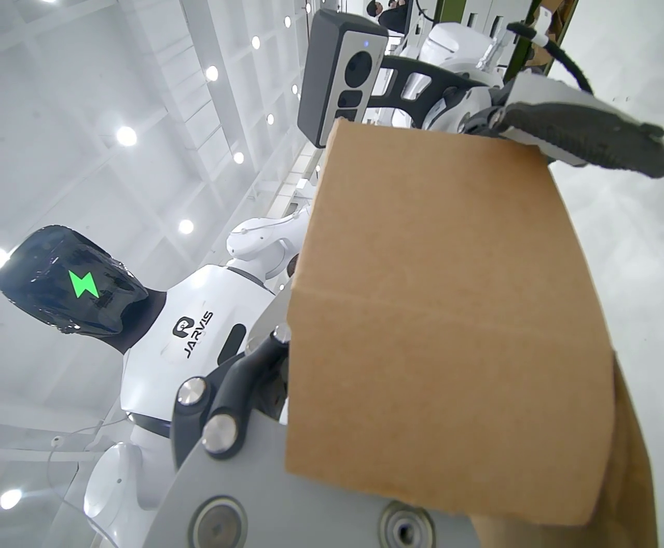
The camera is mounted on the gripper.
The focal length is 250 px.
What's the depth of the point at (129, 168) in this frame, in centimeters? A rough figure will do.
356 centimeters
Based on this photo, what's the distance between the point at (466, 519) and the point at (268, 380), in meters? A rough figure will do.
0.06 meters
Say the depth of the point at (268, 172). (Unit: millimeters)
5999 millimeters
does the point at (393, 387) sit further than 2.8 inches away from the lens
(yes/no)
no
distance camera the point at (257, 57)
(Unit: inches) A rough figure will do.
188 inches
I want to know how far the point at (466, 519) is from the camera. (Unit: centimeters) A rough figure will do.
5 centimeters
